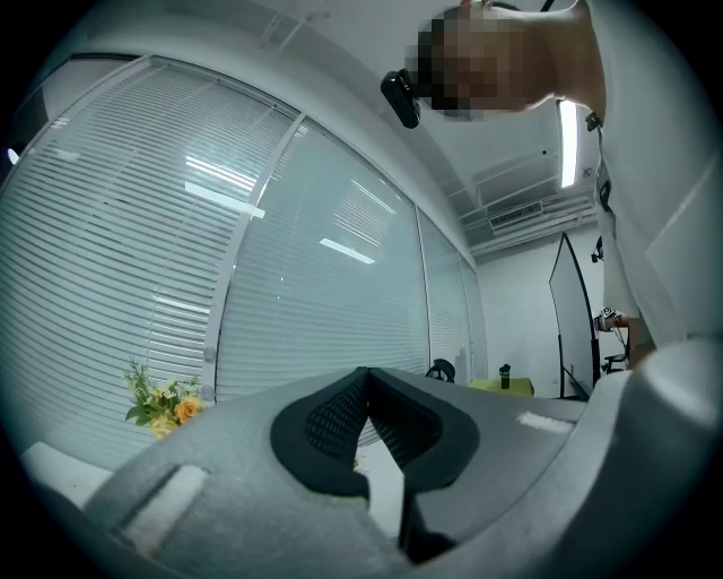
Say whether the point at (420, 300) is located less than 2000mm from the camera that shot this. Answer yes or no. Yes
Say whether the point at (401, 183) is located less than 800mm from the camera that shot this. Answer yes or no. No
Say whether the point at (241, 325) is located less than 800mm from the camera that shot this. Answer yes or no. Yes
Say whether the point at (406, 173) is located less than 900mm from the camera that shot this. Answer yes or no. No
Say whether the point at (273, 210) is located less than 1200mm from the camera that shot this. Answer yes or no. Yes
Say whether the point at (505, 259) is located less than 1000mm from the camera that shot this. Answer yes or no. No
